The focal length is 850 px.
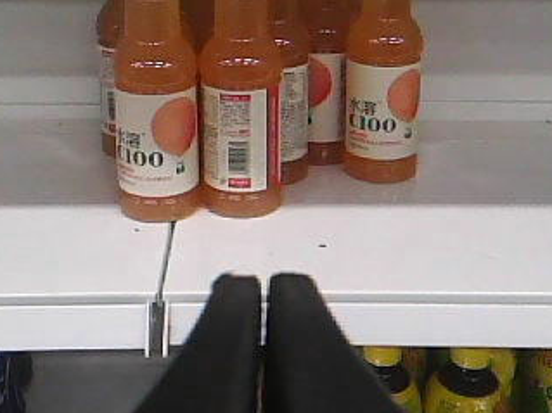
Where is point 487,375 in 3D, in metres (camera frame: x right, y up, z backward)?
(0.165, -0.132, -0.695)

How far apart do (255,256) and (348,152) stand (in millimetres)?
167

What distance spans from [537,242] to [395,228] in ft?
0.34

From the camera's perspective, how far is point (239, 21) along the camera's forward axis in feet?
2.02

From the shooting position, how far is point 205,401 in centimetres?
8.5

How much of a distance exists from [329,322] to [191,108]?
1.782ft

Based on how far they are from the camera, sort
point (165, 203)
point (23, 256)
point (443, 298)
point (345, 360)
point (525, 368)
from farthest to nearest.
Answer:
point (525, 368), point (165, 203), point (23, 256), point (443, 298), point (345, 360)

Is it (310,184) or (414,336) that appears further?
(310,184)

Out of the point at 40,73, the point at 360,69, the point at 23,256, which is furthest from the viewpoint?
the point at 40,73

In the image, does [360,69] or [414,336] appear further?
[360,69]

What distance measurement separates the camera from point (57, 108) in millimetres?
859

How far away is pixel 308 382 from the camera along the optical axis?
90mm

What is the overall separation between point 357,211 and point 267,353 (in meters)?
0.59

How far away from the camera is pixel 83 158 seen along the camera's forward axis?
0.77 metres

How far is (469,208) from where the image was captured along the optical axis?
0.69 meters

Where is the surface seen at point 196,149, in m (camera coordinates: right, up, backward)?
(-0.061, 0.044, -0.654)

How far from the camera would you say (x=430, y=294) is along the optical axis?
1.886 feet

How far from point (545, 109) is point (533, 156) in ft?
0.35

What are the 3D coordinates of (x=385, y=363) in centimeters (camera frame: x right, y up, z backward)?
(8.5, -12.2, -68.8)

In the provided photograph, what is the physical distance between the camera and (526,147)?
2.648 feet

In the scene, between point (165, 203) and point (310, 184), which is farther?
point (310, 184)

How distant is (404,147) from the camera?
72.2 cm

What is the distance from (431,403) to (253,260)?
20.4 centimetres
